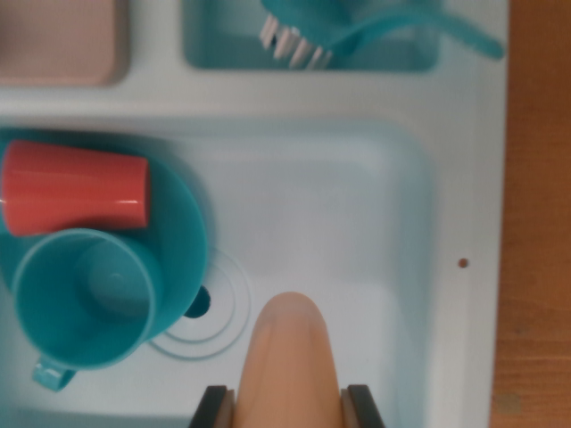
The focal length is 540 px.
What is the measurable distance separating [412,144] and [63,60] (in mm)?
125

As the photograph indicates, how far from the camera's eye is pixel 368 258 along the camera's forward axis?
0.27 metres

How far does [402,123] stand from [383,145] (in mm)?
38

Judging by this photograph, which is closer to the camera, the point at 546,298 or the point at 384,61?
the point at 384,61

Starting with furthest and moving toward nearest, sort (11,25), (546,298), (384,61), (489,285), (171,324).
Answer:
(546,298) → (171,324) → (384,61) → (489,285) → (11,25)

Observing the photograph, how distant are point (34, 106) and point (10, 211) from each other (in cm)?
4.6

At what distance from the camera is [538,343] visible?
0.31m

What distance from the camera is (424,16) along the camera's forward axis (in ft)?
0.58

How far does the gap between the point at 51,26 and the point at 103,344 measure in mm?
133

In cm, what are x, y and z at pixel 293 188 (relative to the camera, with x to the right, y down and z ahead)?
(0.2, -1.5, 26.2)

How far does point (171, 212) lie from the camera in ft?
0.83

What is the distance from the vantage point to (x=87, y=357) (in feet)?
0.75

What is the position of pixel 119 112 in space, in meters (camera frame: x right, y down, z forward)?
(-0.062, -0.039, 0.200)

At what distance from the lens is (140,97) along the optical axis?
0.20 metres

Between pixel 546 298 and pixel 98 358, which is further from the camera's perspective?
pixel 546 298

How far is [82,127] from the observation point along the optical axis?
227 millimetres

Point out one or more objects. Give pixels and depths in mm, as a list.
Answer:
- teal brush (358, 31): 196 mm
- pinkish block (58, 40): 181 mm
- red cup (76, 188): 223 mm
- teal mug (85, 299): 261 mm
- ringed drain (219, 312): 270 mm
- wooden table (540, 223): 298 mm

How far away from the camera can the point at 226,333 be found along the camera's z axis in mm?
271
